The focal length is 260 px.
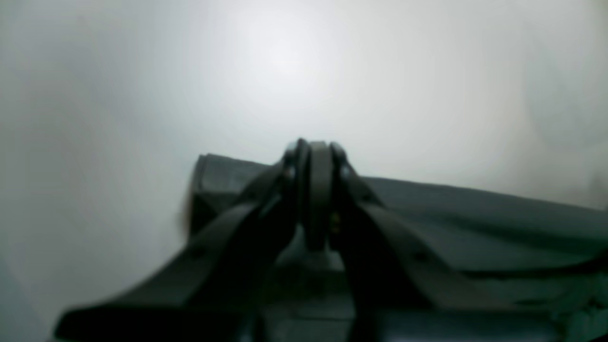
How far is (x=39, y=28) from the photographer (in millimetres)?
154

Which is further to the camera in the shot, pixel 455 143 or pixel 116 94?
pixel 455 143

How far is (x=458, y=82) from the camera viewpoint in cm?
25.8

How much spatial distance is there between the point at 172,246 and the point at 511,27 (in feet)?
1.308

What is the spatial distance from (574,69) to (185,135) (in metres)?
0.468

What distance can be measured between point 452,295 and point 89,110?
0.209m

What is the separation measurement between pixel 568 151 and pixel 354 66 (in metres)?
0.310

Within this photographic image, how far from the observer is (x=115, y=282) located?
161 millimetres

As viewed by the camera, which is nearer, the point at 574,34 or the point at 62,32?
the point at 62,32

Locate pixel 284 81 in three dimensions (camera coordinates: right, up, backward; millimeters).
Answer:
(-19, 71, -200)

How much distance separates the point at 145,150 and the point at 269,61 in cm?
10.8

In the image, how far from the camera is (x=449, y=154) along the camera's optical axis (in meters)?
0.253

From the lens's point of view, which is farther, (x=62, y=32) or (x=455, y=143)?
(x=455, y=143)

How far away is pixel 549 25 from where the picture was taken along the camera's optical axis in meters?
0.312

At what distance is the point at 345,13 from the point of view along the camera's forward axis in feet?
0.718

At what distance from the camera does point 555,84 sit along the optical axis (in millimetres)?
314

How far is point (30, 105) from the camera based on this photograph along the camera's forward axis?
151mm

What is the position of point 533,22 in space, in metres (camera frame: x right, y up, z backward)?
(0.264, 0.178, -0.298)

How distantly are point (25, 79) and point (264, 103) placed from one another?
143 millimetres

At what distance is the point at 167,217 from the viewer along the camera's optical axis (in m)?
0.171

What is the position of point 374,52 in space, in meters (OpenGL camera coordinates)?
(0.058, 0.107, -0.227)
